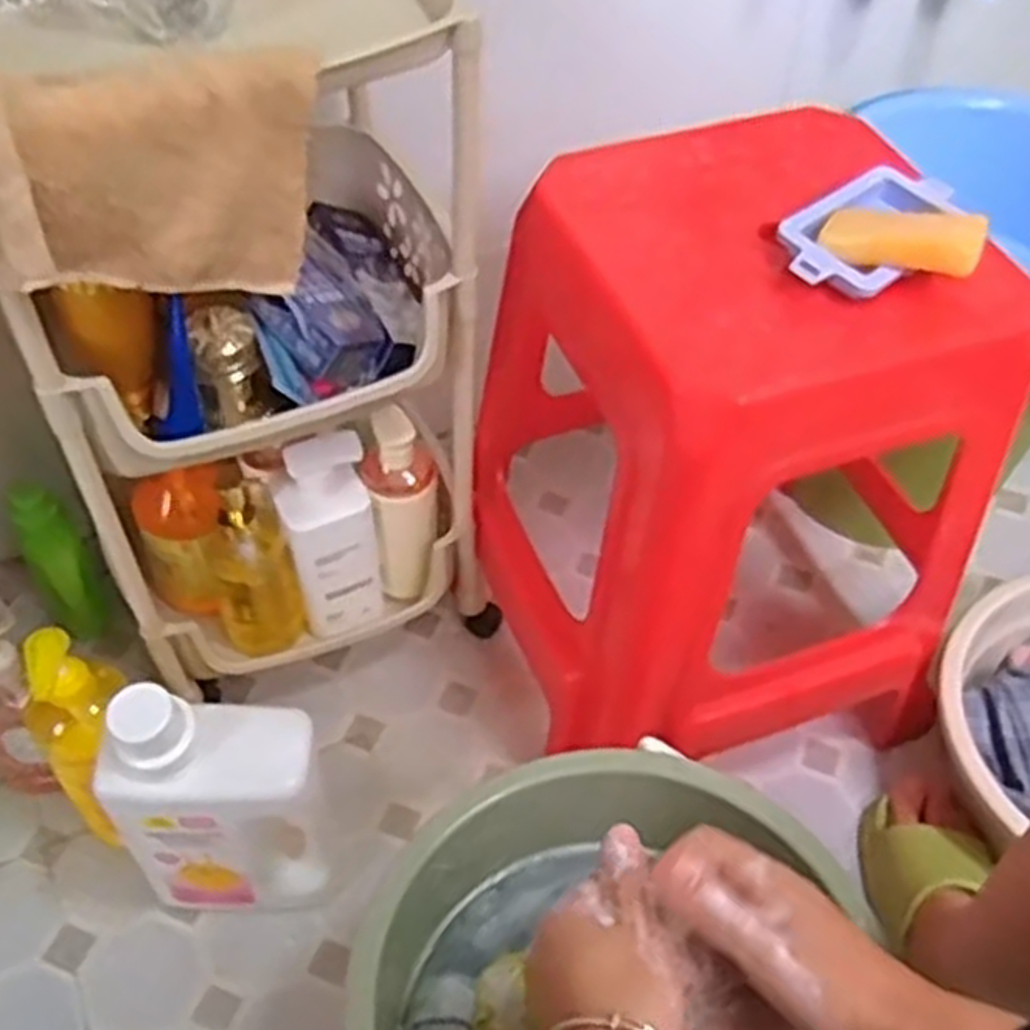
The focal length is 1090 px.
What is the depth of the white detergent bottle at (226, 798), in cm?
84.6
